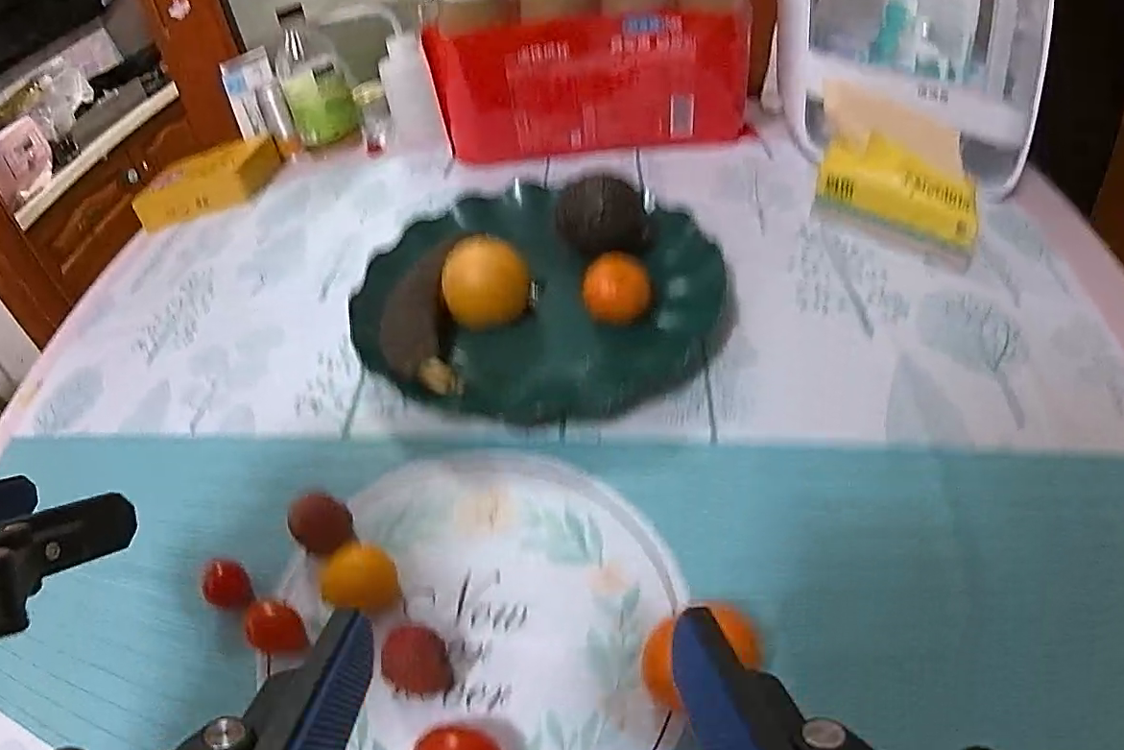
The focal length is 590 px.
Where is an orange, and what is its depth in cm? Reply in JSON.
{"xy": [617, 289], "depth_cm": 32.1}
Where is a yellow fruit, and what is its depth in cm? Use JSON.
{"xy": [484, 280], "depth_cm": 32.6}
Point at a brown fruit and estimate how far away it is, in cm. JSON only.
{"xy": [319, 523], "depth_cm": 26.9}
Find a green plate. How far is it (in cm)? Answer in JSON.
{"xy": [548, 368], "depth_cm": 33.0}
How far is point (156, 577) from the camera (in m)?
0.293
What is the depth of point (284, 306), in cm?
42.4
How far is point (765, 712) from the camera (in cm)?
8.3
